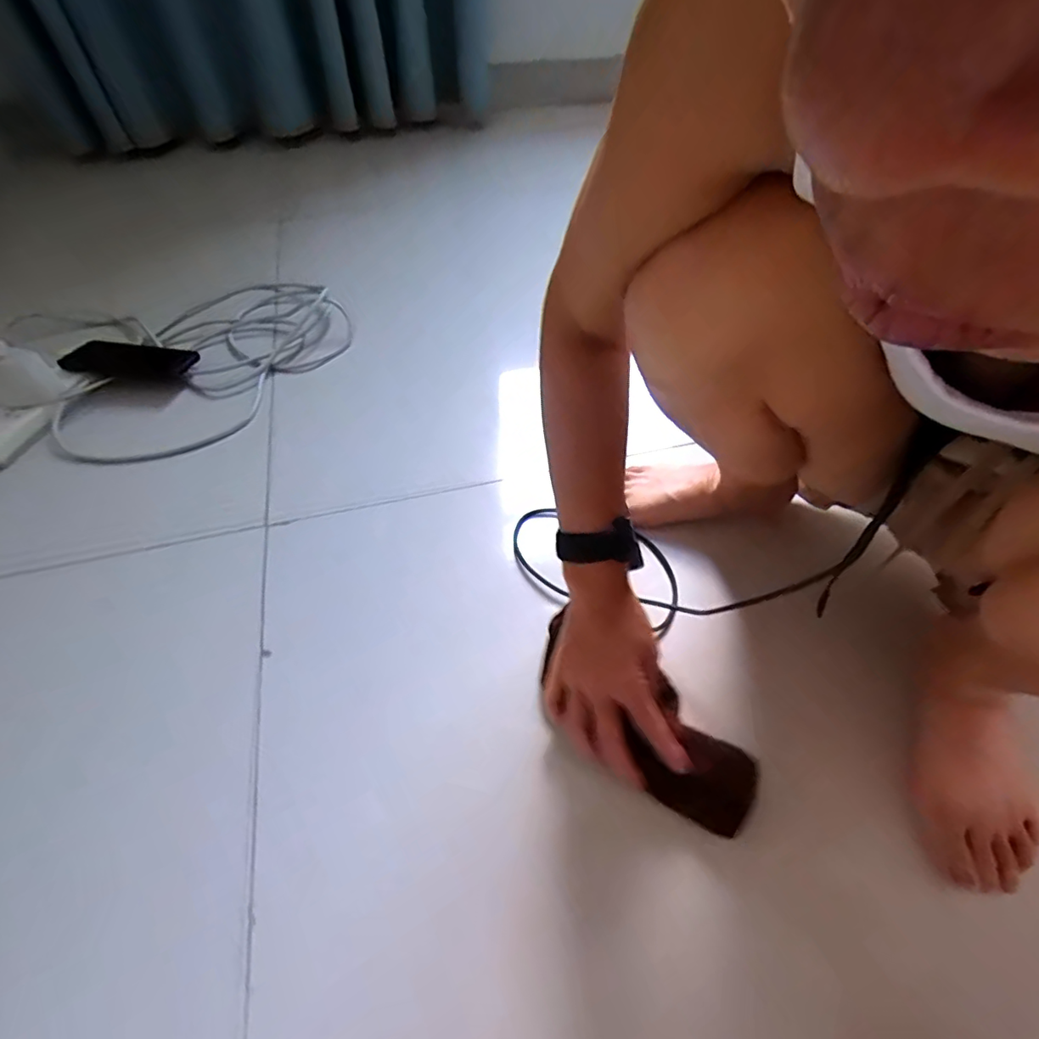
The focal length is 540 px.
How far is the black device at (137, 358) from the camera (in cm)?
78.4
